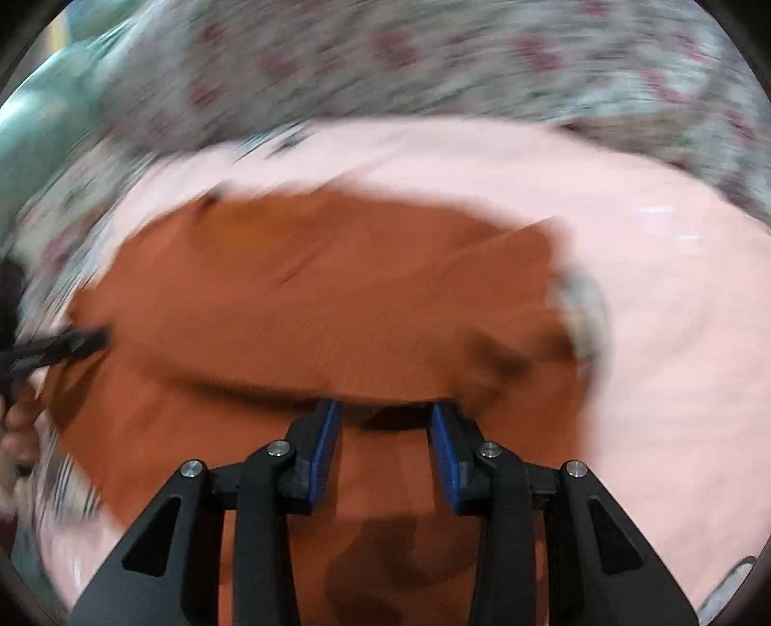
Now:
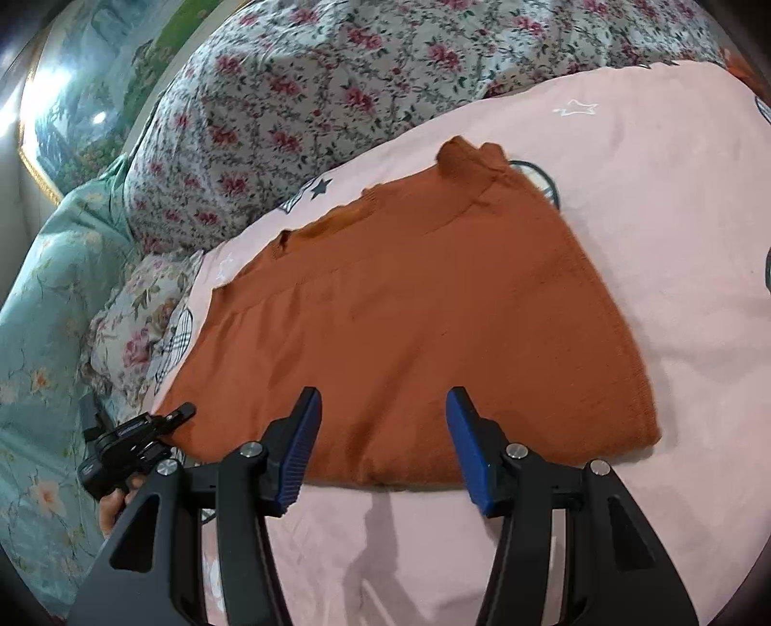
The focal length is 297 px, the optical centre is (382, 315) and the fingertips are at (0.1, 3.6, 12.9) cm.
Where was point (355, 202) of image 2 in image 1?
[306, 197]
